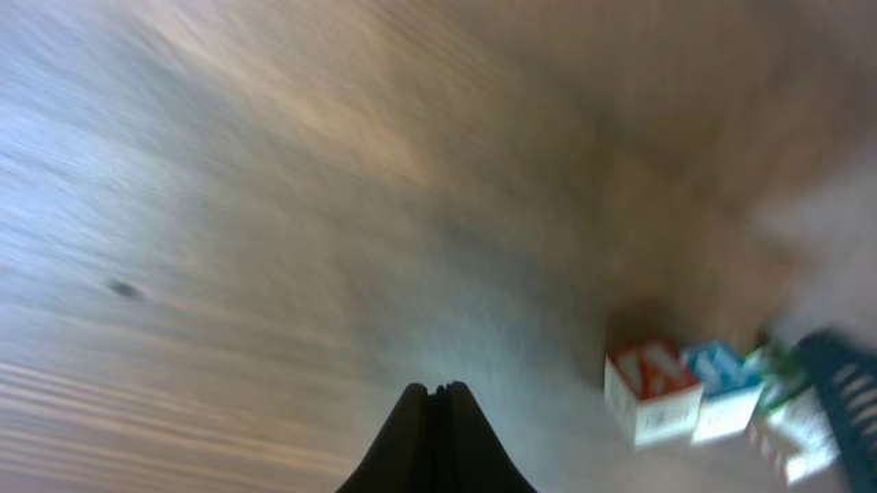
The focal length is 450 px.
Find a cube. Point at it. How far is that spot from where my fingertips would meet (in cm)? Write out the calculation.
Where the fingertips would meet: at (434, 405), depth ≈ 9.5 cm
Cube: at (652, 390), depth ≈ 19.1 cm
Ahead = object depth - fingertip depth = 19.1 - 9.5 = 9.6 cm
Right of the fingertips ≈ 9.4 cm
Down from the fingertips ≈ 2.8 cm
Distance = √(ahead² + right² + down²) = √(9.6² + 9.4² + 2.8²) = 13.7 cm
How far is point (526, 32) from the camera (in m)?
0.124
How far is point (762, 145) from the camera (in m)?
0.160
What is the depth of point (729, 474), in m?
0.300
